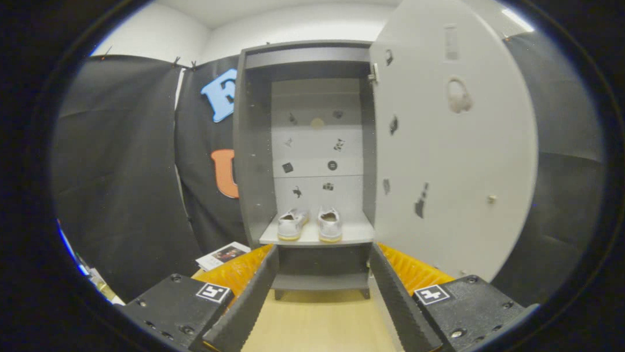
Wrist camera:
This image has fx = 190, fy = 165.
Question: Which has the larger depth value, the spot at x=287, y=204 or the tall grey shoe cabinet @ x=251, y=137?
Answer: spot at x=287, y=204

